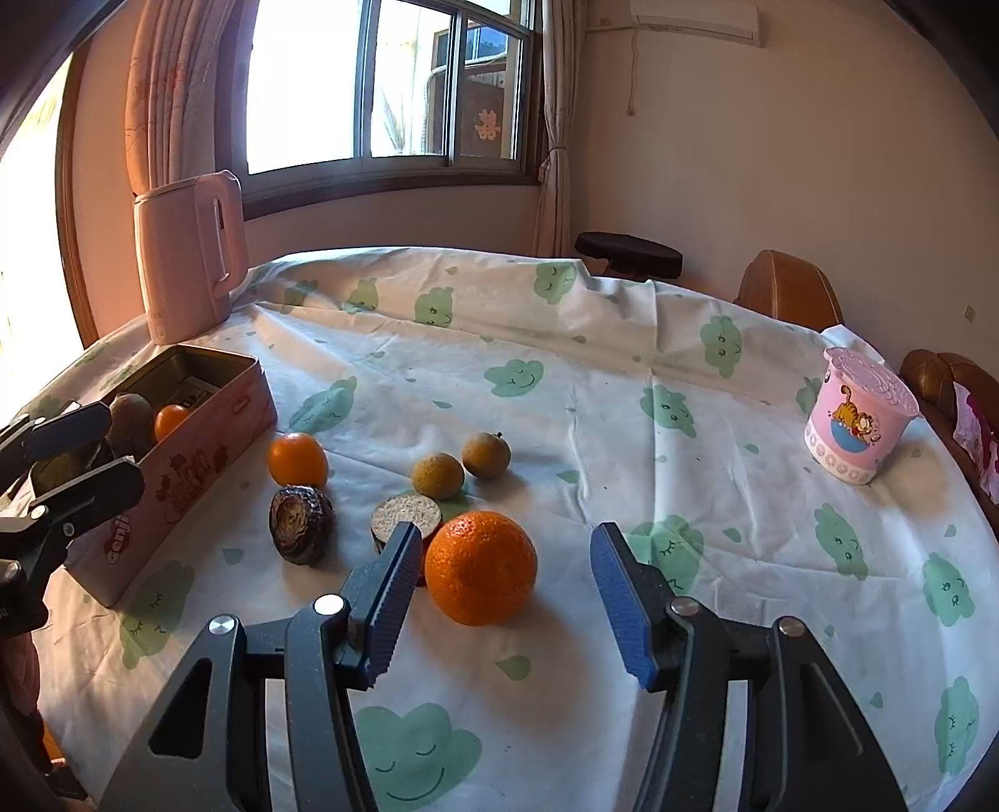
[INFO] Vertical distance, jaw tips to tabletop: 47 millimetres
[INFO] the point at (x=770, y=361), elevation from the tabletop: 32 millimetres
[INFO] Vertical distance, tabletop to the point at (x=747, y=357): 31 millimetres
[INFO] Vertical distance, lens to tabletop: 156 millimetres
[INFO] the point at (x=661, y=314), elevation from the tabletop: 42 millimetres
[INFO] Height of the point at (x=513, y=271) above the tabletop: 52 millimetres
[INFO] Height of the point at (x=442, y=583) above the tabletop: 29 millimetres
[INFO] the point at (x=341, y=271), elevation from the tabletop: 43 millimetres
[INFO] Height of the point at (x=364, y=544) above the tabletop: 0 millimetres
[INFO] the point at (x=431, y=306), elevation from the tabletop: 18 millimetres
